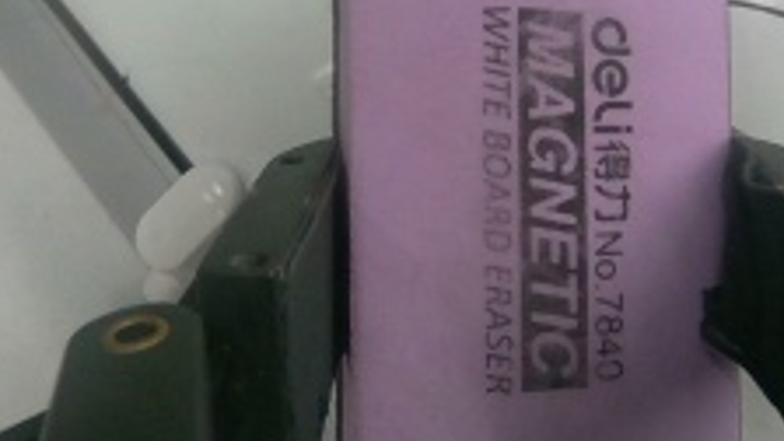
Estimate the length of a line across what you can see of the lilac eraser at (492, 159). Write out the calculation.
Physical size ≈ 4.6 cm
Edges: (347, 161), (725, 157)
Size in pixels = √((725 - 347)² + (161 - 157)²) = 378 px
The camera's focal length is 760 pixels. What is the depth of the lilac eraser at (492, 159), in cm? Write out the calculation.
Depth = focal length · physical size / size in pixels = 760 · 4.6 / 378 = 9.2 cm
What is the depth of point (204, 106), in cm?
14.4
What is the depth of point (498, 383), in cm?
9.0
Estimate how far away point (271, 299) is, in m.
0.069
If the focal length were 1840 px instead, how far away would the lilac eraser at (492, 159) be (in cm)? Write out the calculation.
Depth = focal length · physical size / size in pixels = 1840 · 4.6 / 378 = 22.4 cm
